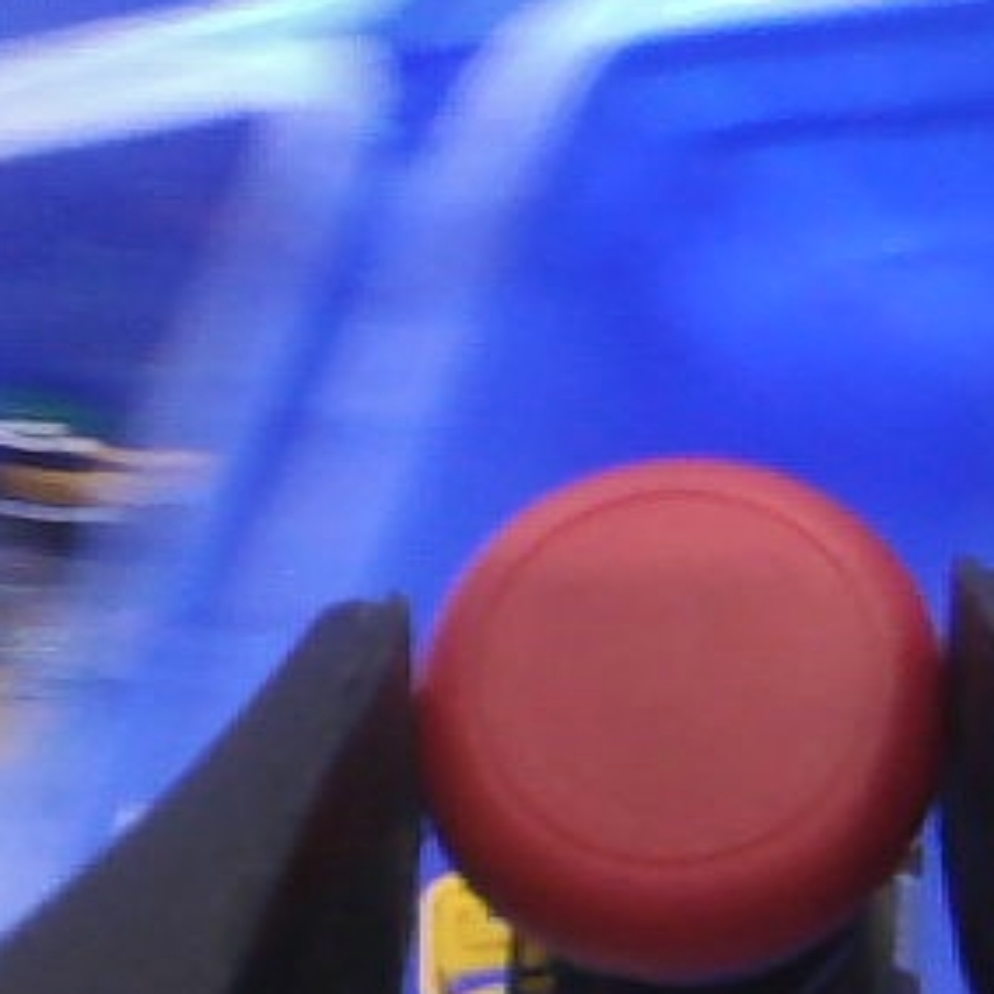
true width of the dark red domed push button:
3.3 cm
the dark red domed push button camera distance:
10.9 cm
